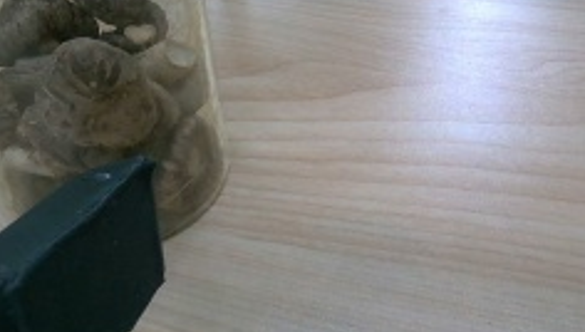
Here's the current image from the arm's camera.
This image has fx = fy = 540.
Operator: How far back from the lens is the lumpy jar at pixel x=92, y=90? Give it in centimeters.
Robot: approx. 11.8 centimeters
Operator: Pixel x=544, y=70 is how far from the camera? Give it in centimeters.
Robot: approx. 20.2 centimeters
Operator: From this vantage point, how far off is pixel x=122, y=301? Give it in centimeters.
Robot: approx. 8.5 centimeters
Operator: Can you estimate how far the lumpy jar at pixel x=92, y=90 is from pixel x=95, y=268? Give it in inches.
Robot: approx. 2.1 inches
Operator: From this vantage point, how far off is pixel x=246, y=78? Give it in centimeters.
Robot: approx. 20.5 centimeters
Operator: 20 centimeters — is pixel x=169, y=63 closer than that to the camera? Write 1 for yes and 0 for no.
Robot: 1
